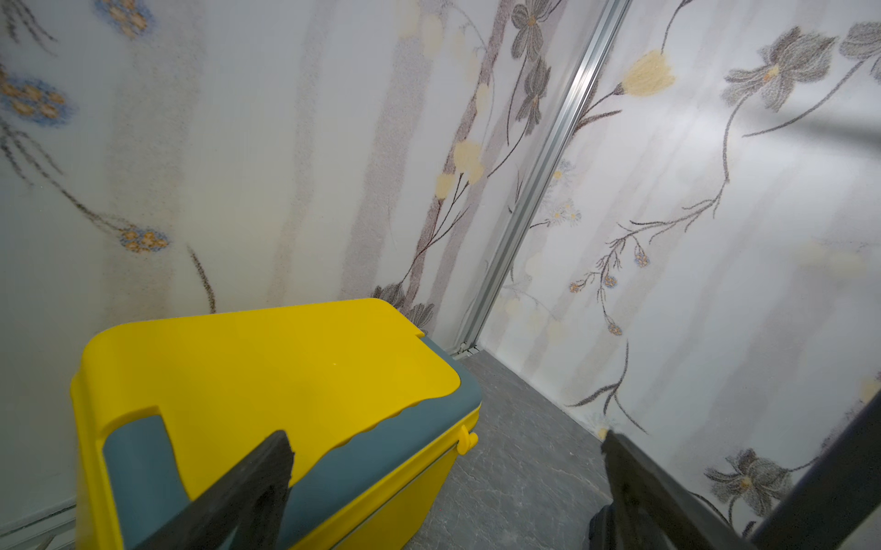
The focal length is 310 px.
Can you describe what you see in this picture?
A yellow and blue-grey box with a lid sits on a grey floor in a corner between pale walls decorated with flowers and branches, with dark gripper fingers in the foreground.

Project the fingertip-to-yellow box at (267, 376) vector onto the approach axis: how long is it?
~0.063 m.

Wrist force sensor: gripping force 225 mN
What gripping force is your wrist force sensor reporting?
My wrist force sensor reports a gripping force of 225 mN.

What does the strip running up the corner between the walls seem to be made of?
Silvery metal

Which way is the yellow box at (267, 376) from the fingertips, left or right, and how far?
0.099 m left.

